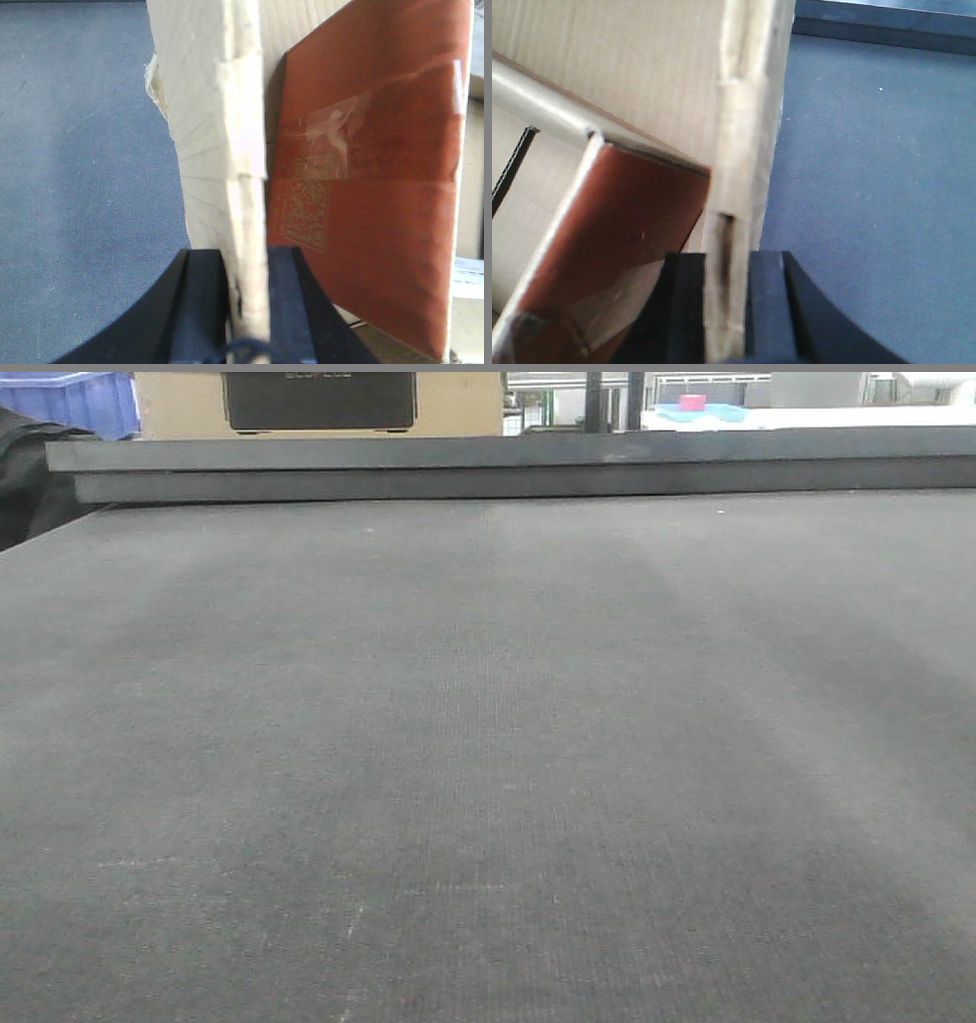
**Estimate how far from the lens the spot at <644, 28> is.
(1) 26.1cm
(2) 38.0cm**
(1)

**Which of the spot at <878, 243> and the box @ <747, 135> is at the front, depth-wise?
(1) the box @ <747, 135>
(2) the spot at <878, 243>**
(1)

**How far away does the spot at <723, 271> sit from the point where this was shot?
(1) 9.0cm
(2) 36.4cm
(3) 73.0cm
(4) 18.1cm**
(1)

**In terms of depth, which comes first from the camera: the spot at <763, 166> or the spot at <754, 96>?
(1) the spot at <754, 96>
(2) the spot at <763, 166>**
(1)

**the spot at <816, 120> further than 100cm from cam
(1) No
(2) Yes**
(1)

